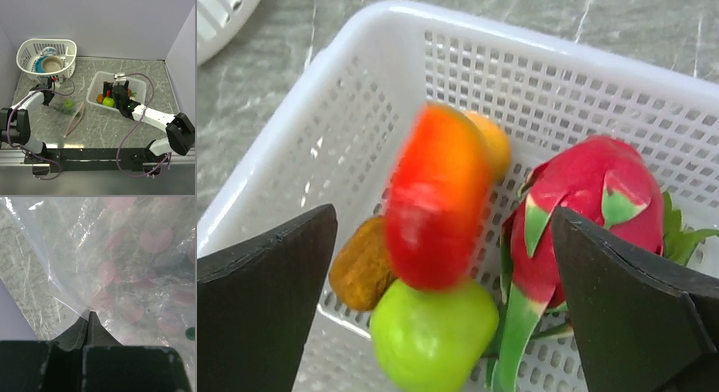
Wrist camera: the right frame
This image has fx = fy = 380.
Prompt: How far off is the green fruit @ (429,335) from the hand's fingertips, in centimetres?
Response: approx. 9 cm

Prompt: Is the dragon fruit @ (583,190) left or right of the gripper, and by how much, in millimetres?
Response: 78 mm to the right

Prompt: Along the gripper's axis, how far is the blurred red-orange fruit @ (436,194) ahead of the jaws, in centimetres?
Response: approx. 3 cm

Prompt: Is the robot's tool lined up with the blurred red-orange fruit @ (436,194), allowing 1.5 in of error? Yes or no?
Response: yes

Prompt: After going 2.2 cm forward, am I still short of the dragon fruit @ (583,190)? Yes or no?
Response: yes

